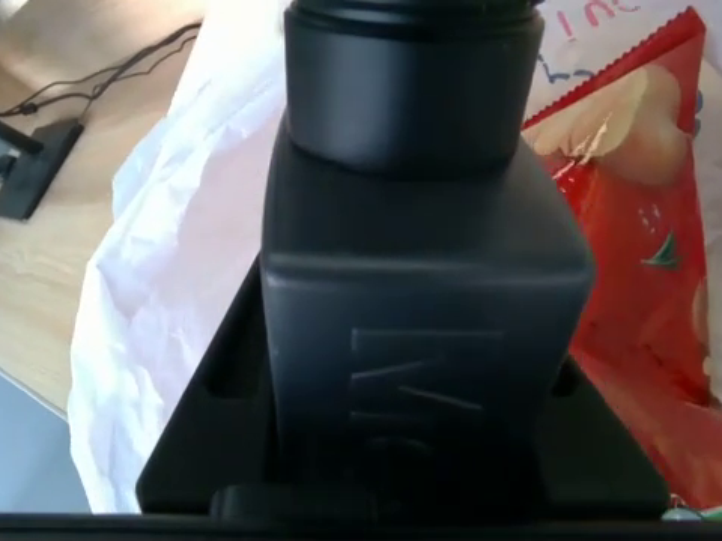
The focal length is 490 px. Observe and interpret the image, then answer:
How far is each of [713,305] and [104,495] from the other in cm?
22.3

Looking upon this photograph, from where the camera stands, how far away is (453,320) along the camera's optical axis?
5.9 cm

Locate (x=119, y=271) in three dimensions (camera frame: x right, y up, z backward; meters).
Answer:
(-0.078, 0.000, -0.156)

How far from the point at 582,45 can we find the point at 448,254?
7.59 inches

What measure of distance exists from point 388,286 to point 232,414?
1.40 inches

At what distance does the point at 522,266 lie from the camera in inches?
2.20

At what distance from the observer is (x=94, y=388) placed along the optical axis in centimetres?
15.2

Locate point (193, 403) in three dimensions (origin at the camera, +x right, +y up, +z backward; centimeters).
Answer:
(-2.6, -2.1, -7.5)

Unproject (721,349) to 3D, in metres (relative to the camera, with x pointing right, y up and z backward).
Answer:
(0.128, -0.028, -0.180)

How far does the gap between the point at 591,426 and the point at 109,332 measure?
137mm

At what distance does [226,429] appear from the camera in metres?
0.072

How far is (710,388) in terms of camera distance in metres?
0.174

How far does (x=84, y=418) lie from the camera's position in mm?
152

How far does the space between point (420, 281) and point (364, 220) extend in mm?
10

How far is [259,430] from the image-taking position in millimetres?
72

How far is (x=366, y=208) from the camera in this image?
6.0cm

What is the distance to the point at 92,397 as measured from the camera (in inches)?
5.98

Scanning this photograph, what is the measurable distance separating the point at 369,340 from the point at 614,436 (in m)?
0.044
